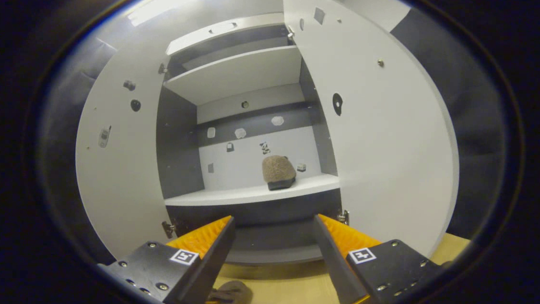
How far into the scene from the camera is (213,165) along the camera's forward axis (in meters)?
0.622

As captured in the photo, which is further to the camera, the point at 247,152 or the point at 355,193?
the point at 247,152

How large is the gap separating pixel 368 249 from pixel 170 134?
0.577 metres

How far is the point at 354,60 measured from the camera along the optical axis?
0.136 meters

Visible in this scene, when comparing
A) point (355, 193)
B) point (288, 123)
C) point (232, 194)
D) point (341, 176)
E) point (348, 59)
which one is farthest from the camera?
point (288, 123)

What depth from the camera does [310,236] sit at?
391 mm

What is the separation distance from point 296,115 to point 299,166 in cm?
22.9

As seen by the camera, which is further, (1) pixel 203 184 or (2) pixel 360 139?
(1) pixel 203 184

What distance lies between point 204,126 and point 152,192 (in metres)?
0.423

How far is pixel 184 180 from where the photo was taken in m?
0.489

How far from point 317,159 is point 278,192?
0.299 m

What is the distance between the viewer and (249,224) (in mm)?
559

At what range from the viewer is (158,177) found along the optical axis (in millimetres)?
346

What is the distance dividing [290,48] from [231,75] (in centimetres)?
23.7

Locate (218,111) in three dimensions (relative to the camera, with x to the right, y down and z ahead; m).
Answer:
(-0.234, -0.210, 0.649)

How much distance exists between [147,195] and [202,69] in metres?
0.460

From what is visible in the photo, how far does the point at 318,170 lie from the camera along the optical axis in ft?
1.839

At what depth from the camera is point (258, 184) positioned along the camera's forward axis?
587 millimetres

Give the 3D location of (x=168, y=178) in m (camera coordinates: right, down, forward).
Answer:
(-0.323, 0.094, 0.402)

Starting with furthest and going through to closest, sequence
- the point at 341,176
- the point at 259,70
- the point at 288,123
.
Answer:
the point at 288,123 → the point at 259,70 → the point at 341,176

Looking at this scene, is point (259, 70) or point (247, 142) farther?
point (247, 142)

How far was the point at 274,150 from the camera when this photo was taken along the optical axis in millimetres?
593

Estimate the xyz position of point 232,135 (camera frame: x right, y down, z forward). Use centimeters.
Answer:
(-15.5, -7.7, 62.6)
